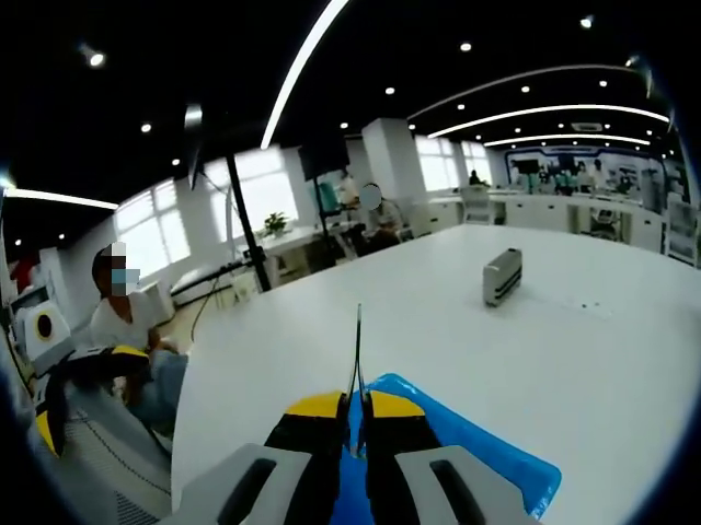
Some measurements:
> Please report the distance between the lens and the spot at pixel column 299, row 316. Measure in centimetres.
I'd say 45.6 cm.
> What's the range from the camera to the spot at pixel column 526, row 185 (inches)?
Approximately 151.1 in.
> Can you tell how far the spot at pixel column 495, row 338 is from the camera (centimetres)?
It's about 25.6 cm away.
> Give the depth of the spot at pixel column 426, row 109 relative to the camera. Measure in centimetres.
Around 324.1 cm.
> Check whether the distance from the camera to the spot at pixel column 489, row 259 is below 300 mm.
No.
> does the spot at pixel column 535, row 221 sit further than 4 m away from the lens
No.
